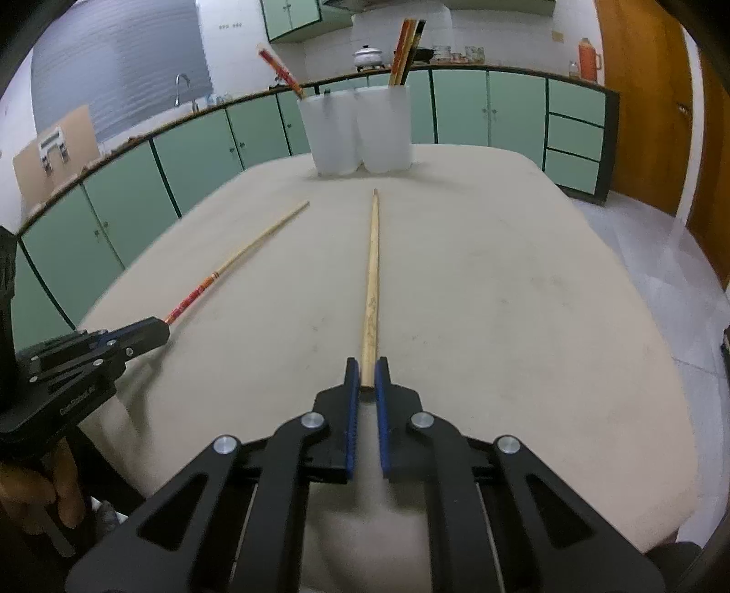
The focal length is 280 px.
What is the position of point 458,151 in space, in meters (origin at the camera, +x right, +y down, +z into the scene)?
(0.160, -0.255, 0.419)

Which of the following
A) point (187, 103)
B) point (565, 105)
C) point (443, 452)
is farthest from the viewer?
point (187, 103)

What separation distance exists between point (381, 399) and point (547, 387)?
0.088 meters

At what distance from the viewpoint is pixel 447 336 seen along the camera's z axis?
148 millimetres

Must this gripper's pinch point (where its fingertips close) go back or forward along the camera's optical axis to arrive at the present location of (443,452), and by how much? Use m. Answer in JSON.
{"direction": "back", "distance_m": 0.064}

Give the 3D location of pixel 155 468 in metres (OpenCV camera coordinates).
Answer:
(-0.119, 0.095, 0.102)

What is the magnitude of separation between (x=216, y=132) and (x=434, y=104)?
1351mm

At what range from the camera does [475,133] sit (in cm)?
146.0

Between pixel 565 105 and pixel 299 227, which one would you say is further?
pixel 565 105

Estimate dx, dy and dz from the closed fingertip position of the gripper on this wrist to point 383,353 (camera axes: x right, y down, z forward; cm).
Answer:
(0.8, -0.8, 1.7)

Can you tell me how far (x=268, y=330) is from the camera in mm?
170

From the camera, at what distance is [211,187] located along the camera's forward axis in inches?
53.28

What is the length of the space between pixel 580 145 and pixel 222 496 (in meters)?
1.935

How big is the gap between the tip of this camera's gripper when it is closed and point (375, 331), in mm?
28

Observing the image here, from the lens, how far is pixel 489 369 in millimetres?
129

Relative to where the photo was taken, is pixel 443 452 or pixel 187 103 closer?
pixel 443 452

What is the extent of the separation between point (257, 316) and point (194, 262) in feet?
0.460

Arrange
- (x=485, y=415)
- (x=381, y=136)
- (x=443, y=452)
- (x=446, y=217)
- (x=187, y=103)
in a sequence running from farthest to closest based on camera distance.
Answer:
1. (x=187, y=103)
2. (x=381, y=136)
3. (x=446, y=217)
4. (x=485, y=415)
5. (x=443, y=452)

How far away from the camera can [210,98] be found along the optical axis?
1.495 meters

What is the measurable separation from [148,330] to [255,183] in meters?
0.362

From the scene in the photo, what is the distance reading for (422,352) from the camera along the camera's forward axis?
0.143 m

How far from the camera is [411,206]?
0.269 meters

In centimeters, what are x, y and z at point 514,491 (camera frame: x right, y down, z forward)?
(3.6, 4.6, 4.9)

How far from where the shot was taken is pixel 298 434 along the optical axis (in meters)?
0.073

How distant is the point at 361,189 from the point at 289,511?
12.98 inches

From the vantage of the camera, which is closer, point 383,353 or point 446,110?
point 383,353

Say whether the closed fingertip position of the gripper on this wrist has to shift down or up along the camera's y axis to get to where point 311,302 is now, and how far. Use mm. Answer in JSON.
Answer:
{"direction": "up", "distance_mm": 34}
